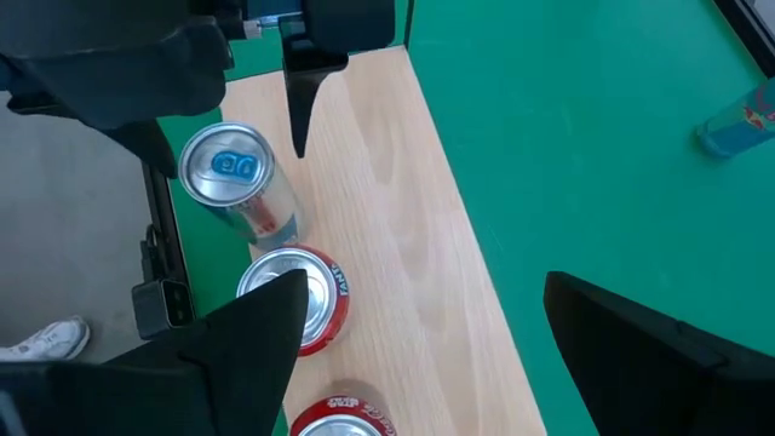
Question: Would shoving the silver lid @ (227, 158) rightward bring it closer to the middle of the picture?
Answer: yes

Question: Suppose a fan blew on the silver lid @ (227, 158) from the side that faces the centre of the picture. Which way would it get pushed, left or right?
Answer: left

